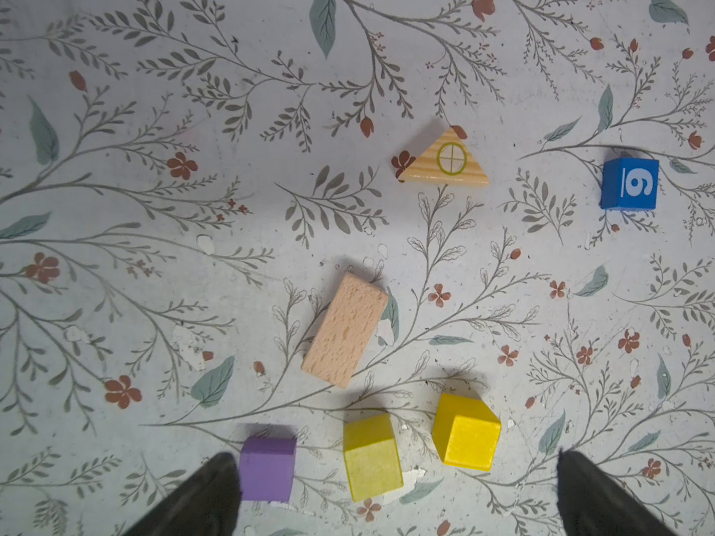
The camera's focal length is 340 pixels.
If a tape measure were stretched from the wooden triangle to the purple cube located at (267, 456), which way would it unroll in the image, left or right?
Left.
Suppose someone rolled the wooden triangle directly at the purple cube located at (267, 456). Would it head toward the left or right of the photo?
Left.
